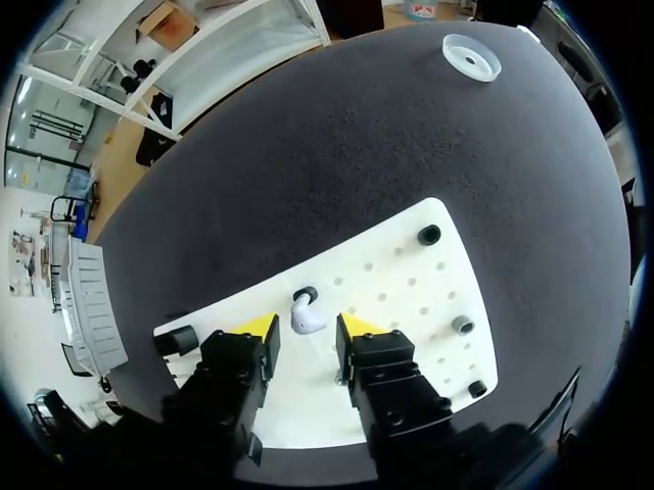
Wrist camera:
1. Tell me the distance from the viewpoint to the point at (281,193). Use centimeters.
Roughly 15.2 cm
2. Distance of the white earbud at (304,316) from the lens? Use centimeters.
Roughly 10.3 cm
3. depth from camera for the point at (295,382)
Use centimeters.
Roughly 13.3 cm
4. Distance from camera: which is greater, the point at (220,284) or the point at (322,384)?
The point at (220,284)
